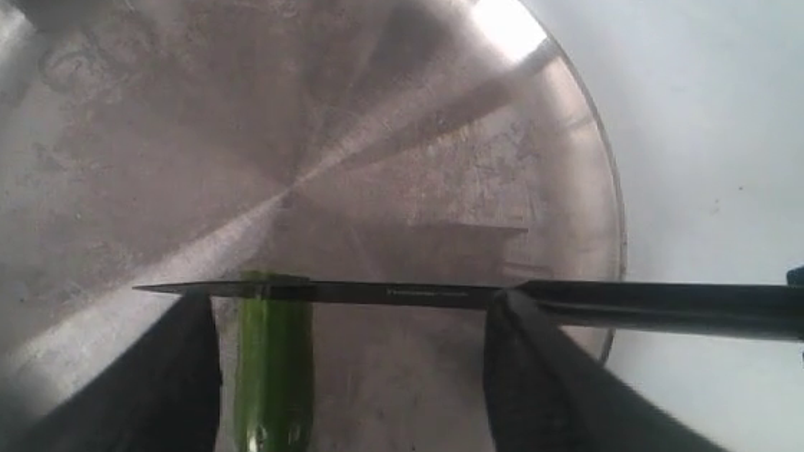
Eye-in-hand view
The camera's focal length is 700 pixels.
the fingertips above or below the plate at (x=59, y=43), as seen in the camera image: below
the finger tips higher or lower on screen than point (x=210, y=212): lower
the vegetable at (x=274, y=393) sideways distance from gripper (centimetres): left by 2
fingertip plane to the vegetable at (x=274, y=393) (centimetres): 8
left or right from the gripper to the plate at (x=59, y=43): left
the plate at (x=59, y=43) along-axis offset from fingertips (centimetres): 18
